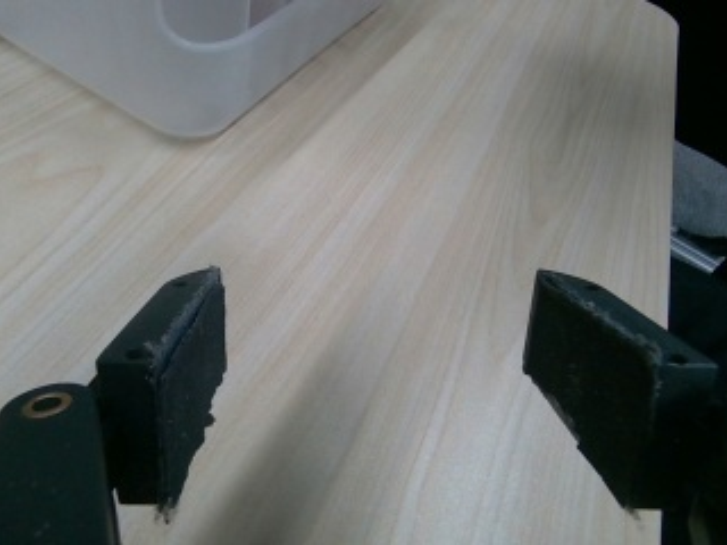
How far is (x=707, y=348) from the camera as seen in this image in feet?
1.08

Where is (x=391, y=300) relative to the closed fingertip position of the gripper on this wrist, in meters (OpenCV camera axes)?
(0.008, 0.003, 0.076)

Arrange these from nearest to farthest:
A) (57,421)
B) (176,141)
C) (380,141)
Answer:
(57,421) < (176,141) < (380,141)

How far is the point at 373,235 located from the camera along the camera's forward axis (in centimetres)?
20.5

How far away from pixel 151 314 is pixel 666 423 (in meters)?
0.08

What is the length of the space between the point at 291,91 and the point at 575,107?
0.18 m

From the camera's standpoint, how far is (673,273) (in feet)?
1.22

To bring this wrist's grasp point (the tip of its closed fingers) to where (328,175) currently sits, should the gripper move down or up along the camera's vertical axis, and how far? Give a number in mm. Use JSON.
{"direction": "up", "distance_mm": 50}

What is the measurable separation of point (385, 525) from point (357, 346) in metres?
0.06

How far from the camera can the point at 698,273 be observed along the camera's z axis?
0.39 meters

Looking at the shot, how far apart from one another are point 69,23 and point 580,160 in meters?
0.25

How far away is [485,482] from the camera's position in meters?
0.16

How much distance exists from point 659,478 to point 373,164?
0.597ft

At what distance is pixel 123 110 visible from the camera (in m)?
0.20

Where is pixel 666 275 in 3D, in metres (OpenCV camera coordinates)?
(0.146, 0.002, 0.246)

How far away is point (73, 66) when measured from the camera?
0.616 feet

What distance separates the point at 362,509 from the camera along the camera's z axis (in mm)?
144

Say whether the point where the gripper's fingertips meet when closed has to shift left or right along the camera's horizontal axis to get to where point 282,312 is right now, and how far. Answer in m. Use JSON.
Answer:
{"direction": "left", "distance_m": 0.031}

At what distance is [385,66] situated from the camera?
0.28 metres

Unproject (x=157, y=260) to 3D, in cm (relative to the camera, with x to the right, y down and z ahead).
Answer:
(-7.2, -0.4, 16.9)

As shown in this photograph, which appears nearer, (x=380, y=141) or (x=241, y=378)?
(x=241, y=378)

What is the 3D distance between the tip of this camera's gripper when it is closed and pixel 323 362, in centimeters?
6.0

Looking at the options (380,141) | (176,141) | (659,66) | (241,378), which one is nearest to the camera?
(241,378)

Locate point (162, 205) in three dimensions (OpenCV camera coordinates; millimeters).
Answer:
(-76, -25, 183)

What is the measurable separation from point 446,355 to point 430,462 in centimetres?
4.0

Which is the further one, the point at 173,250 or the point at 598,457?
the point at 173,250

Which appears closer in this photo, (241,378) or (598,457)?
(598,457)
